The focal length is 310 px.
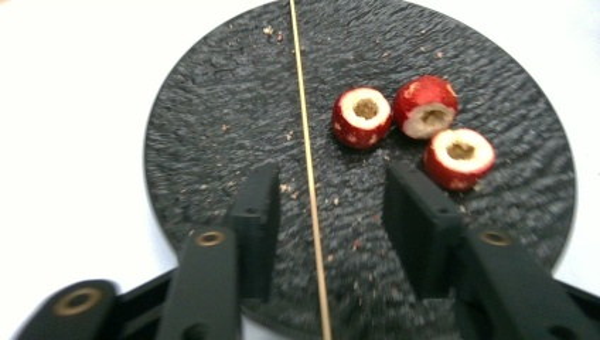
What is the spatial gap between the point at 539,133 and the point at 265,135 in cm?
14.1

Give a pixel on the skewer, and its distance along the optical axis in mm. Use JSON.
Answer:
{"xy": [307, 152], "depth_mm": 159}

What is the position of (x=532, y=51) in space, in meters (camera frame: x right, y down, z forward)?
(0.166, -0.085, 0.217)

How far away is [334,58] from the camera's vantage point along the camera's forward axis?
191 mm

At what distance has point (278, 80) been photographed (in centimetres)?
18.1

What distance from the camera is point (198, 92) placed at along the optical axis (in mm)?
166

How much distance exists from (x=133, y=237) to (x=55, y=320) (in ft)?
0.341

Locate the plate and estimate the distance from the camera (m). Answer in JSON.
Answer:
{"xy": [212, 128], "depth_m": 0.160}

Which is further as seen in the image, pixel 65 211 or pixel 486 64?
pixel 486 64

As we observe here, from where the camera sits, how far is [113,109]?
184 mm

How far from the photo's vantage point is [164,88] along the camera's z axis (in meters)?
0.161

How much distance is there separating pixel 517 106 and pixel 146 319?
0.633ft

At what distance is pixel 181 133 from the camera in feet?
0.499

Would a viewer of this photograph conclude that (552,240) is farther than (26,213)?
No

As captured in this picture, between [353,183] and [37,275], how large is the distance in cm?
15.2

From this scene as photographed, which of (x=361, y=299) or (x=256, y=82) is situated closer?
(x=361, y=299)

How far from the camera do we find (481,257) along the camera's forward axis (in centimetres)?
6.1

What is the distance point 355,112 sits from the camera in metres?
0.158

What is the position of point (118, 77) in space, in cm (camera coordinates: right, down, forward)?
(-11.8, -6.0, 19.7)
